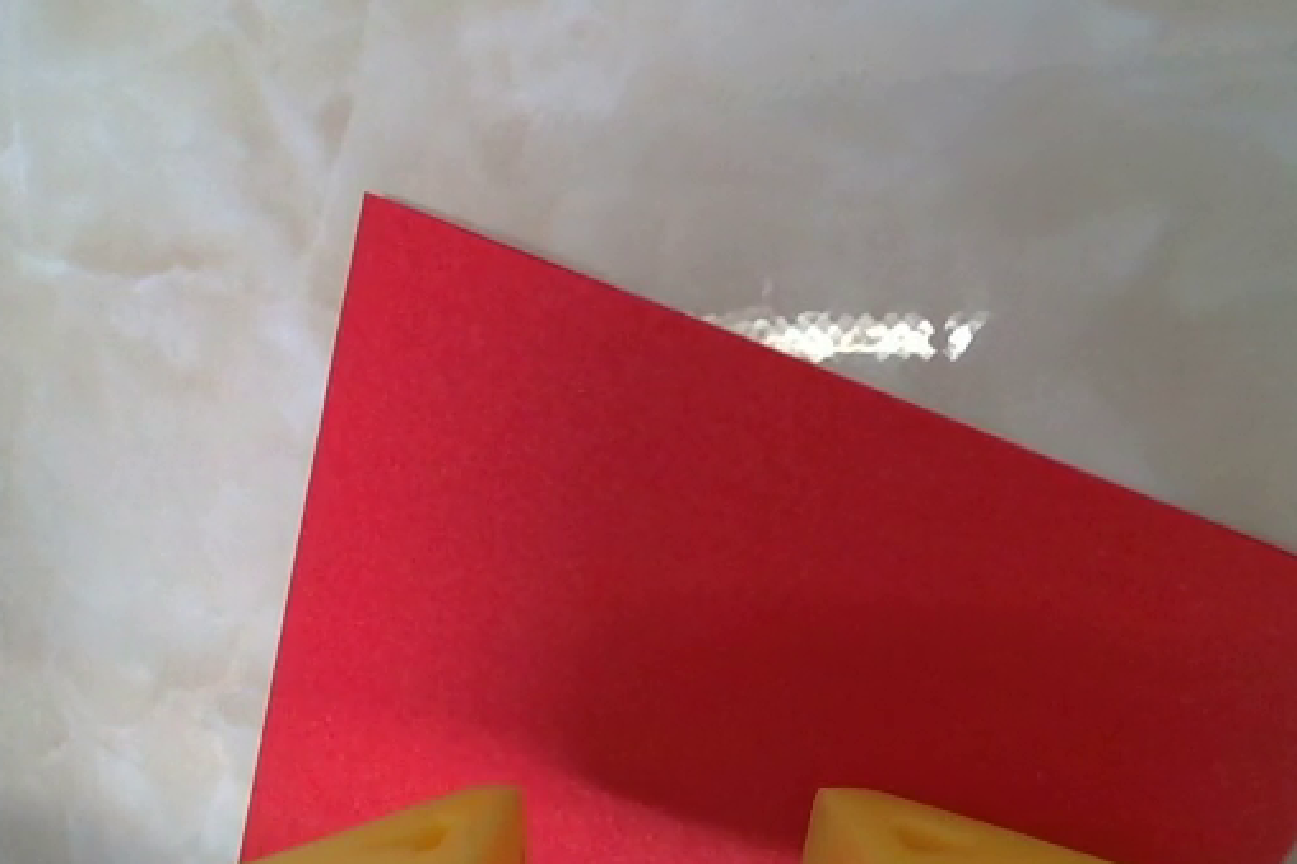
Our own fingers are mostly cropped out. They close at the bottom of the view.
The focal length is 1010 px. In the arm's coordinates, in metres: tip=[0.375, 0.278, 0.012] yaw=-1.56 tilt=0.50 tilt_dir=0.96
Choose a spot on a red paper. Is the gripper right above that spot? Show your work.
Red paper: pixel (651, 572)
Going straight down, the gripper lands at: (690, 817)
Offset right in the picture ≈ -0.004 m
Offset up in the picture ≈ 0.024 m
Picture right, in the arm's axes = (cos(yaw), sin(yaw)) = (cos(-1.56), sin(-1.56)) = (0.011, -1.000)
Picture up, in the arm's axes = (-sin(yaw), cos(yaw)) = (1.000, 0.011)
Move = offset right × picture right + offset up × picture up = -0.004 × (0.011, -1.000) + 0.024 × (1.000, 0.011) = (0.024, 0.004) m
Goal = tip + move = (0.375, 0.278) + (0.024, 0.004) = (0.399, 0.282) m
Distance to move = √(0.024² + 0.004²) = 0.024 m
Lined up (within 0.02 m)? 0.024 ≥ 0.02, so no
